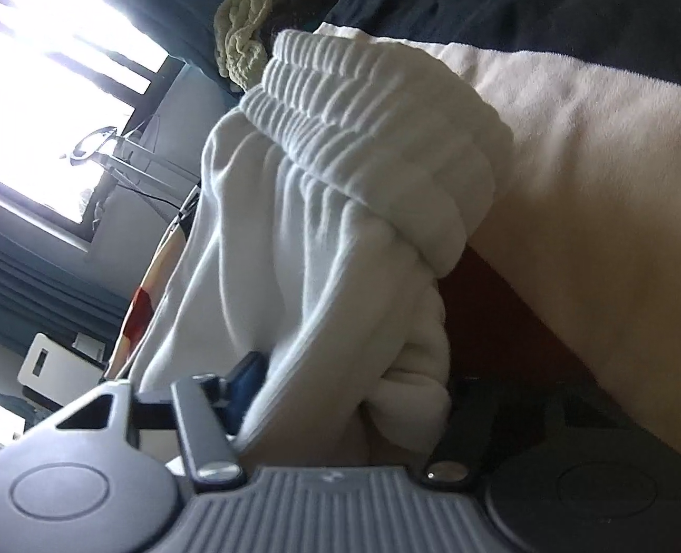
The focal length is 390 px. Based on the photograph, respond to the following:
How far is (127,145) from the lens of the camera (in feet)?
4.85

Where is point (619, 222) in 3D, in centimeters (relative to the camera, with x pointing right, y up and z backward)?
(10.6, 2.0, -12.1)

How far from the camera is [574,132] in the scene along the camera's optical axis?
15.1 cm

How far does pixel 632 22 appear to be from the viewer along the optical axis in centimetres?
13.5

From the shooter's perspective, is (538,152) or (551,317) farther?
(538,152)

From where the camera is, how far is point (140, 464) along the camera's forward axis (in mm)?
55

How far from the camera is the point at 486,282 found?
161 mm

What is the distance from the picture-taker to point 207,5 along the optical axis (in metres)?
1.27

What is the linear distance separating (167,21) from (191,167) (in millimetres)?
684

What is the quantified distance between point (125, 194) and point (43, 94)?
749 mm

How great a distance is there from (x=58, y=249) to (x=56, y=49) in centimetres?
104.2

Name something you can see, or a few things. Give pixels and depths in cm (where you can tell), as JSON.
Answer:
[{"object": "white box", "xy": [55, 366], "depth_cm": 124.5}, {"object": "bright window", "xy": [28, 82]}]

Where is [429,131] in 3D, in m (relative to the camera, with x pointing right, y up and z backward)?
(0.023, 0.038, -0.096)

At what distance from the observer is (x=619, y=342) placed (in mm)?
107

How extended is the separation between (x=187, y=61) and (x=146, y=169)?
0.53 m

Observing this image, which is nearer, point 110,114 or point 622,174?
point 622,174

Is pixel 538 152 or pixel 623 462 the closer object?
pixel 623 462

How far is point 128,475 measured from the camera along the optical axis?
2.03 inches
